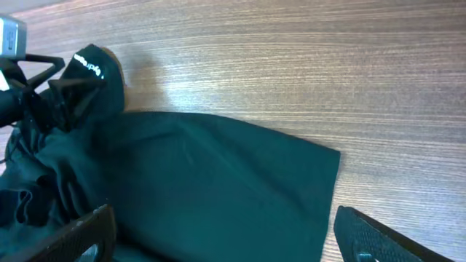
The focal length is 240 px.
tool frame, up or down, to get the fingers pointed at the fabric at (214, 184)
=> down
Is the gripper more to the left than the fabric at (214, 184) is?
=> nope
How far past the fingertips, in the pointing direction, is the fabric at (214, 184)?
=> 173 millimetres
